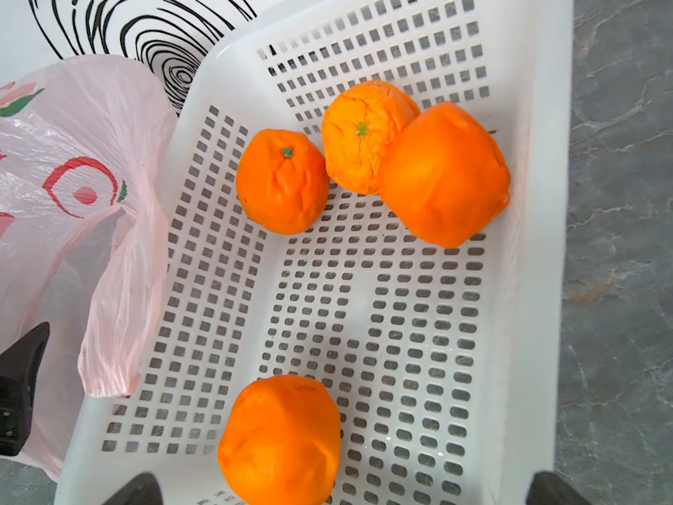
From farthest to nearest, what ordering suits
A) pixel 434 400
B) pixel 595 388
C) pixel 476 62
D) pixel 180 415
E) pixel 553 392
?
pixel 180 415 → pixel 476 62 → pixel 434 400 → pixel 595 388 → pixel 553 392

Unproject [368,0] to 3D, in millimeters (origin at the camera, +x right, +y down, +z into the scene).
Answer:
(20, -147, 246)

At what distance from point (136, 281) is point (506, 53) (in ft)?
0.851

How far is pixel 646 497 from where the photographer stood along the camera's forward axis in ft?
0.546

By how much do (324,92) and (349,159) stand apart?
79 mm

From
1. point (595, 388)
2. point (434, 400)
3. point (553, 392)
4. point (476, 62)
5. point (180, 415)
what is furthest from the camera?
point (180, 415)

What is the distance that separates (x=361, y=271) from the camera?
294 millimetres

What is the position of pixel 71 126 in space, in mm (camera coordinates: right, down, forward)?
(-201, -88, 299)

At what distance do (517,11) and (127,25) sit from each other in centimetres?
46.4

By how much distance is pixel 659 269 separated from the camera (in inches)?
7.67

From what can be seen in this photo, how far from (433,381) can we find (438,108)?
153mm

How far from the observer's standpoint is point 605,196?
0.726 ft

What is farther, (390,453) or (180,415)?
(180,415)

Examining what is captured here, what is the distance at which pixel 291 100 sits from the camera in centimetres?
32.2

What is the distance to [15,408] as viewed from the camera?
0.819ft

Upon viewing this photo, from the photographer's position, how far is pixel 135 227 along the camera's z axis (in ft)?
0.781

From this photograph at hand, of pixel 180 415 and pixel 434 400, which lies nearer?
pixel 434 400

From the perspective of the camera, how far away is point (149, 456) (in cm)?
25.7

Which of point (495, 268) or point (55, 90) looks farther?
point (55, 90)

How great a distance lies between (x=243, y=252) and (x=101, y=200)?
0.362 ft

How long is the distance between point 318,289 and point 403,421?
0.388 feet

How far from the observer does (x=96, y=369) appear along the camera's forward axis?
188mm

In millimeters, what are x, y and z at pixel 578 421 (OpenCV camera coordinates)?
(127, 82, 190)
